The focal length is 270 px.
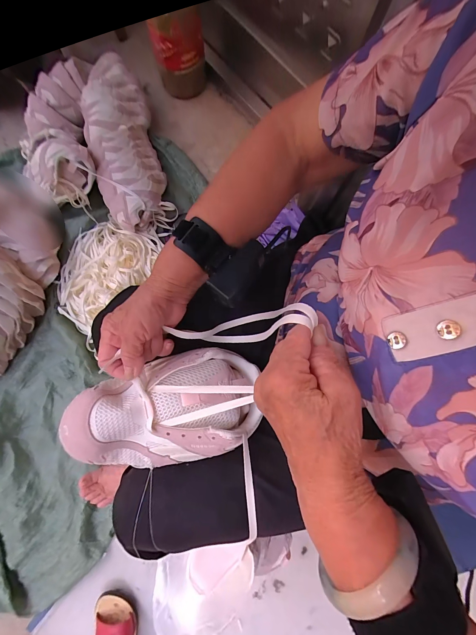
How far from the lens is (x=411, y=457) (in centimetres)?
19.9

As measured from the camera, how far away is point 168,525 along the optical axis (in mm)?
294

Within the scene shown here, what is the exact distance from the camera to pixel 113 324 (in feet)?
0.90

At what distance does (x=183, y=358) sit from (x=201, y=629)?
410mm

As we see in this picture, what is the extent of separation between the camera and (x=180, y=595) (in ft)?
1.42

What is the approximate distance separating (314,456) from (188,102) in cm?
110.7

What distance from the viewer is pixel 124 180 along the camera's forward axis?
691 mm

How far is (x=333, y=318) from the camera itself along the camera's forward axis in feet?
0.90

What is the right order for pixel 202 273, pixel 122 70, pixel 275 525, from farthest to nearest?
pixel 122 70 > pixel 275 525 > pixel 202 273

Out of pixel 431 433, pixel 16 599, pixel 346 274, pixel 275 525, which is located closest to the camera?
pixel 431 433

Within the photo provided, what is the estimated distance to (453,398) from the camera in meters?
0.17

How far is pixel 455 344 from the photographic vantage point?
170 millimetres

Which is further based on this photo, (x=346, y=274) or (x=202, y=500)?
(x=202, y=500)

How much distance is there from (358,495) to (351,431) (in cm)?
3.6

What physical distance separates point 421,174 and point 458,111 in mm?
33

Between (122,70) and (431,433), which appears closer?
(431,433)

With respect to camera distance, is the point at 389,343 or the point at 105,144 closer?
the point at 389,343

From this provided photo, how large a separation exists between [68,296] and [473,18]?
839 mm

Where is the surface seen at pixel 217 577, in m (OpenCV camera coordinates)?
(-0.033, 0.422, 0.436)

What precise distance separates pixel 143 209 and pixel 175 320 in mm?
545

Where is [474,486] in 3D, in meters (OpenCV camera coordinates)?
(0.146, 0.104, 0.165)

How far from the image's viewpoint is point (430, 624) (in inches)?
5.36

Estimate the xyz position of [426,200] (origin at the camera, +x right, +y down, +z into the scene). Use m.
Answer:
(0.123, -0.077, 0.175)
